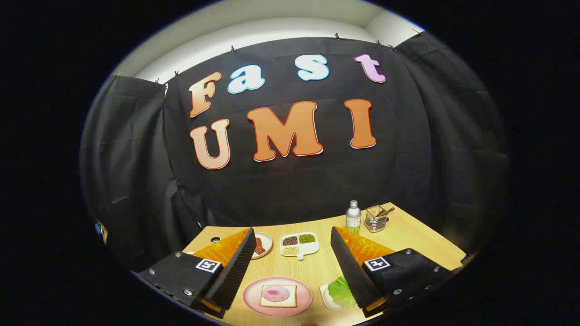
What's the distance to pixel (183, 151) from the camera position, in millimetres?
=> ~836 millimetres
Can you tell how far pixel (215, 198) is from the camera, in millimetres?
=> ~902 millimetres
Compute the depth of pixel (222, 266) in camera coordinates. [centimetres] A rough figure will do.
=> ~7 centimetres
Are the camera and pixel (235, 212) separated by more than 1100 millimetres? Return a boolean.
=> false
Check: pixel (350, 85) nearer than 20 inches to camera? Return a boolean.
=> false
